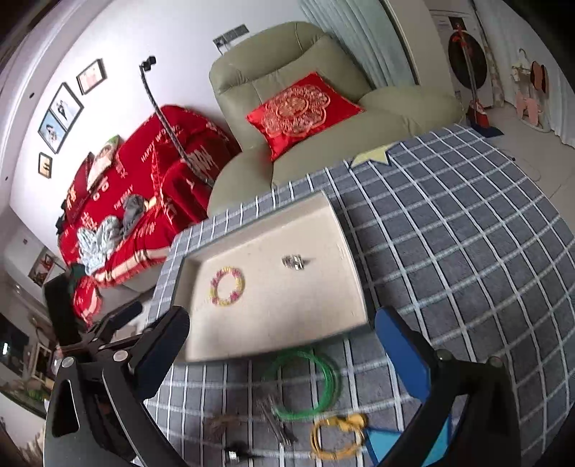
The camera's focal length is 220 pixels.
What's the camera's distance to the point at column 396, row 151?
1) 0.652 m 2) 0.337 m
2) 0.337 m
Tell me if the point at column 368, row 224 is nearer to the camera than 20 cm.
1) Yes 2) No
2) No
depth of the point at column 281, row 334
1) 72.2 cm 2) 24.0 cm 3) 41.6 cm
2) 24.0 cm
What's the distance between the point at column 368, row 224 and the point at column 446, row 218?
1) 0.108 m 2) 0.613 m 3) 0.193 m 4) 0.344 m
1) 0.108 m
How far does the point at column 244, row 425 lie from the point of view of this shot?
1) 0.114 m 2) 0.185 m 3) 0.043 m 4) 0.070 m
2) 0.185 m
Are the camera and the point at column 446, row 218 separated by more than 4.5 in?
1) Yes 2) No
1) Yes
